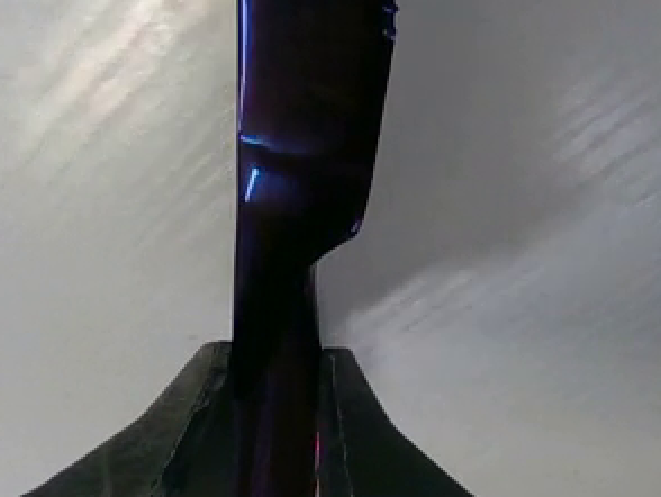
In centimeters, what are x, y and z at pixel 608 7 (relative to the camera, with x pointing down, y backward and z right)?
(-3.3, -12.2, 3.8)

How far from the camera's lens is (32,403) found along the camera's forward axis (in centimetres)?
18.5

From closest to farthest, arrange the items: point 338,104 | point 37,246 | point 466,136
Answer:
1. point 338,104
2. point 466,136
3. point 37,246

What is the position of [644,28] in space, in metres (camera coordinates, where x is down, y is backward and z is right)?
(-0.031, -0.123, 0.043)

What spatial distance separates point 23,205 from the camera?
0.517 ft

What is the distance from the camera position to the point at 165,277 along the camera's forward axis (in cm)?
16.1

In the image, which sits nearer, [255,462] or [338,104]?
[338,104]

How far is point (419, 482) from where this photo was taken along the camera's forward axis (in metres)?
0.088

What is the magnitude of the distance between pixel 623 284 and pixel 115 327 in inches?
3.67

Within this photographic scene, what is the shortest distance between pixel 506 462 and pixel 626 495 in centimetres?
2.4

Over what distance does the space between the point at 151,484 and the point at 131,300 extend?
83 mm

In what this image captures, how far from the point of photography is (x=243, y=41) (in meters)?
0.112

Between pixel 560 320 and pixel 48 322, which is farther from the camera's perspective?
pixel 48 322

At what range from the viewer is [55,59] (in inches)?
5.55

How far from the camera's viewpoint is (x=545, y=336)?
154 mm

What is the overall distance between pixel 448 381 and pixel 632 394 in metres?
0.033

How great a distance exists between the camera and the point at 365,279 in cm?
15.3

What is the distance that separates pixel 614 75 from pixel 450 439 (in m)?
0.077

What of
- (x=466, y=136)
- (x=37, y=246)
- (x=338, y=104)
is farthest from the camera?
(x=37, y=246)

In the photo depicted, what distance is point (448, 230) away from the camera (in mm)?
145

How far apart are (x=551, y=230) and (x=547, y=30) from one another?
0.109ft

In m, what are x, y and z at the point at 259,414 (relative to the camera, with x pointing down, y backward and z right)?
(0.028, -0.147, -0.012)

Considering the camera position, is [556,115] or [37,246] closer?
[556,115]
